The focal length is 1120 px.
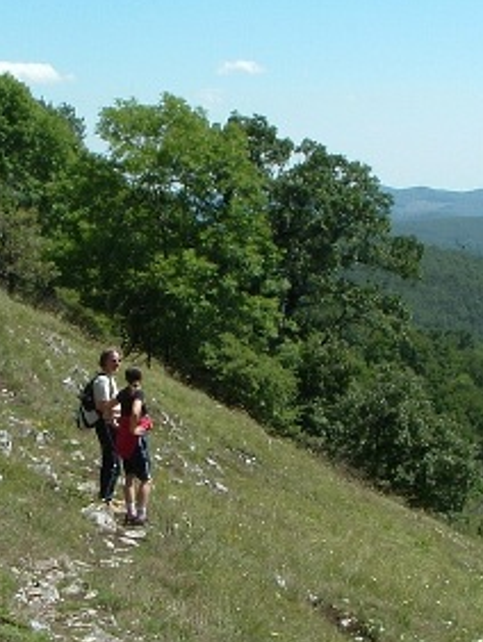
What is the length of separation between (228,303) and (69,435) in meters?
25.6

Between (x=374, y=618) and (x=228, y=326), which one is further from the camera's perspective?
(x=228, y=326)

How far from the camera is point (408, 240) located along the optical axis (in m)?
55.1

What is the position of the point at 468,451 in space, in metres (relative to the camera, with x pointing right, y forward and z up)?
(9.83, 49.13, -5.73)

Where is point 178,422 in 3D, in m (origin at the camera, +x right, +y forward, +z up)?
(-1.54, 27.22, -2.49)

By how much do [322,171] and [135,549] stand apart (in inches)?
1575

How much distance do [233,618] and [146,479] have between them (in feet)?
10.4

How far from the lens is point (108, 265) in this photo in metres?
45.7

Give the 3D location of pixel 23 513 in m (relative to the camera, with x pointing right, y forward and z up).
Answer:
(-2.73, 13.78, -2.42)

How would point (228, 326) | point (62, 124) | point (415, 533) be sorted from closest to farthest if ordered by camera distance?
point (415, 533) < point (228, 326) < point (62, 124)

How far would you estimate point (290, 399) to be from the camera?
1832 inches

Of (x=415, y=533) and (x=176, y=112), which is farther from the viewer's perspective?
(x=176, y=112)

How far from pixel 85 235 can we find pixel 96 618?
116 ft

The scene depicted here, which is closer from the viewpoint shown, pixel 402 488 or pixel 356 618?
pixel 356 618

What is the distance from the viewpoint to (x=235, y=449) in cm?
2783

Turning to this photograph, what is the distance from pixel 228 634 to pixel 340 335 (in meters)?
44.0

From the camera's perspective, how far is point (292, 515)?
22665 millimetres

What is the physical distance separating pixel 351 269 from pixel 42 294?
58.7 ft

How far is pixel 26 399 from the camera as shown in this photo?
21325mm

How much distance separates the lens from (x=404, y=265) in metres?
54.1

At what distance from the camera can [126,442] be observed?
15243mm

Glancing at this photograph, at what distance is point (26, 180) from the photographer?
51133mm

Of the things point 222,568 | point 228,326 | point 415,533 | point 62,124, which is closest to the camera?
point 222,568
